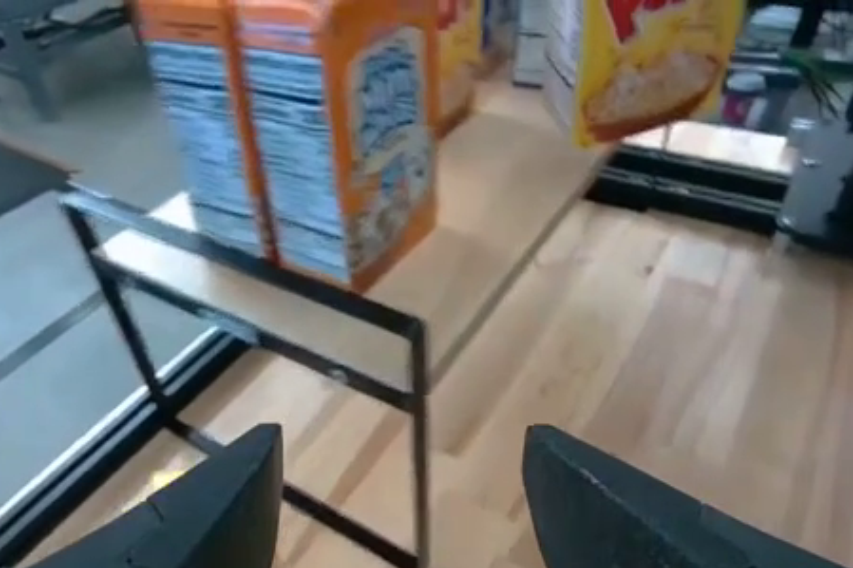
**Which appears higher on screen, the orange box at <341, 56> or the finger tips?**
In the camera image, the orange box at <341, 56> appears higher than the finger tips.

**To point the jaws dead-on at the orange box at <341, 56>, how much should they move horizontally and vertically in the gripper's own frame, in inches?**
To center the orange box at <341, 56> on the tool axis, the gripper moves 0.6 inches to the left and 3.0 inches up.

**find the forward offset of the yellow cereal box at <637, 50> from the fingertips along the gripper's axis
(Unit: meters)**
0.193 meters or so.

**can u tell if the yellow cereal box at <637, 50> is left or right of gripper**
Right.

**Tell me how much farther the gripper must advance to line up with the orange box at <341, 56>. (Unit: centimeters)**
About 13.3 centimeters along the axis.

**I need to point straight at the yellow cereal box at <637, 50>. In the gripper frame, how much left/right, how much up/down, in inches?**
The gripper should go 4.3 inches to the right and 3.4 inches up.

